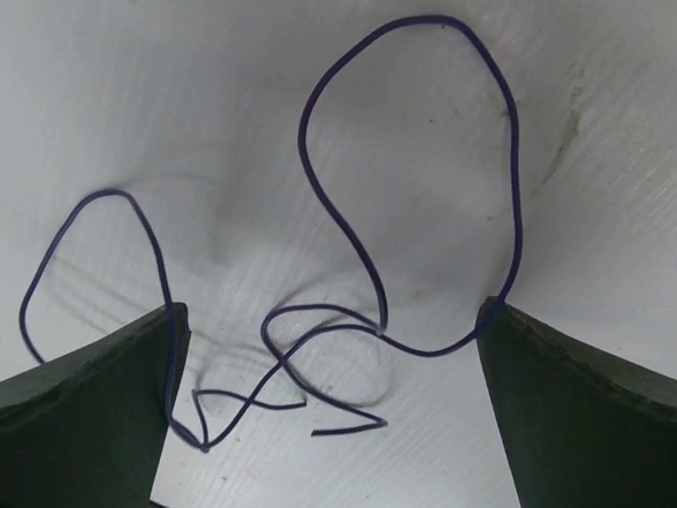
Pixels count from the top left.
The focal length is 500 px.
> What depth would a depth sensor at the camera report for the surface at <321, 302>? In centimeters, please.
16.2 cm
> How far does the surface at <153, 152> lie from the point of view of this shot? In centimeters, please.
14.1 cm
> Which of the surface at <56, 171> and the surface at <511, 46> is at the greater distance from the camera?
the surface at <56, 171>
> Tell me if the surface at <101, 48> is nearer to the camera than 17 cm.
yes
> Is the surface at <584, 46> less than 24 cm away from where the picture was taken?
yes
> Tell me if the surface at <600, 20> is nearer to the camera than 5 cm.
no
